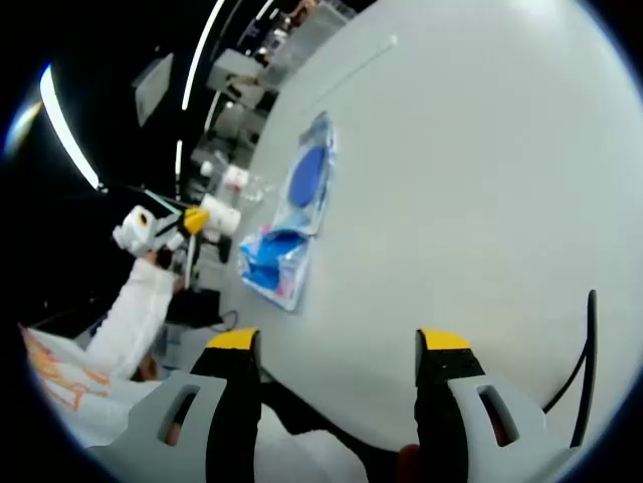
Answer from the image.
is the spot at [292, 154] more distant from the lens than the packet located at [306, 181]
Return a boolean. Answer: True
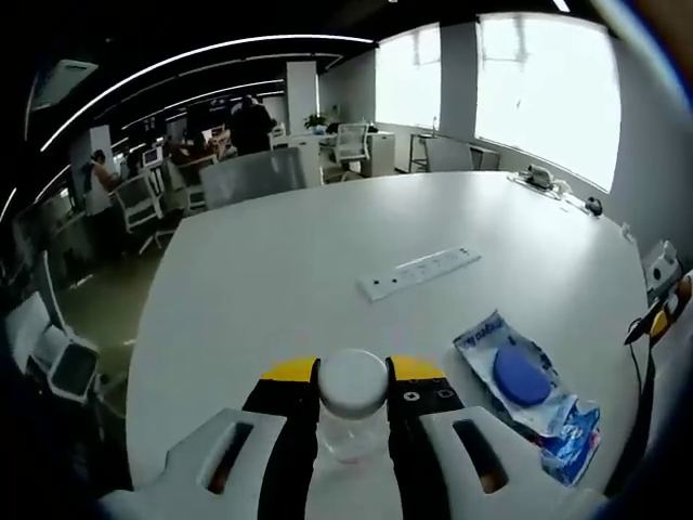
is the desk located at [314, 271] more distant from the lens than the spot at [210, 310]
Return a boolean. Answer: True
